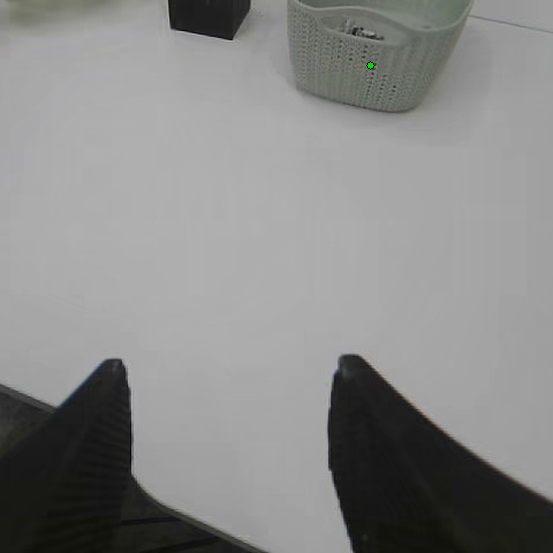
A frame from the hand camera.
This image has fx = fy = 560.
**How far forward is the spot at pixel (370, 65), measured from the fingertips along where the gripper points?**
Around 41 centimeters.

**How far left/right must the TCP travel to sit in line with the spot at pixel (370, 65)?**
13 centimeters right.

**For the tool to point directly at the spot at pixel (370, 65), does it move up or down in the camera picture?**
Up.

